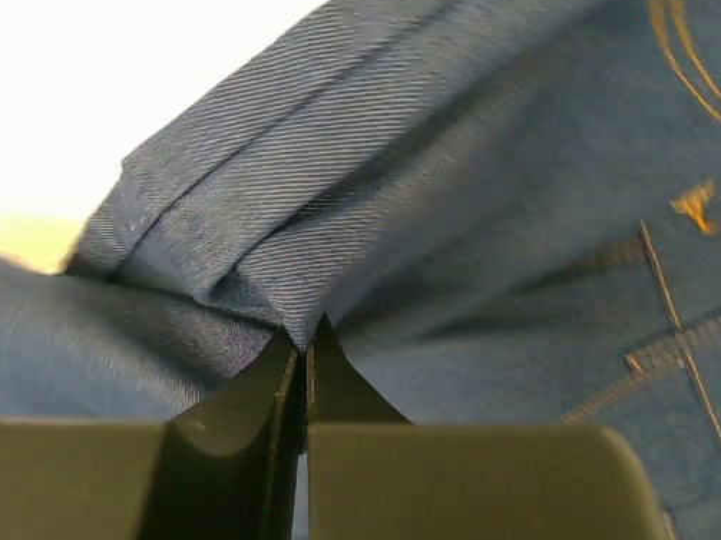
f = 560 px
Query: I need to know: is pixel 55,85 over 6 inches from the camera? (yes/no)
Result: Yes.
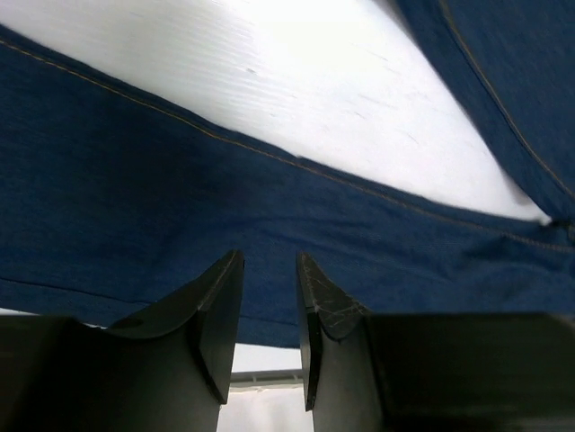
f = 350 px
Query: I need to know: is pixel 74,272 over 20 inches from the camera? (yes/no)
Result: No.
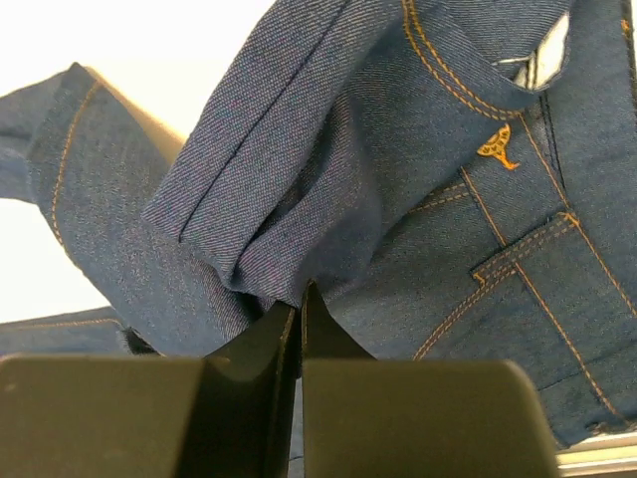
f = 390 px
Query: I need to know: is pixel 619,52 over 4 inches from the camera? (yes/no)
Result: Yes.
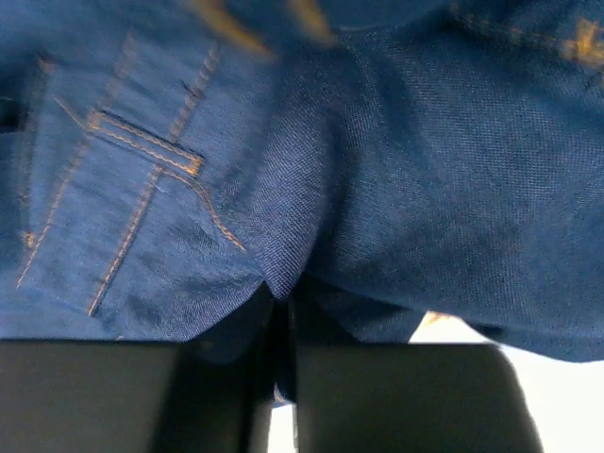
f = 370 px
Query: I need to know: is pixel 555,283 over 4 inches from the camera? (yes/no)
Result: Yes.
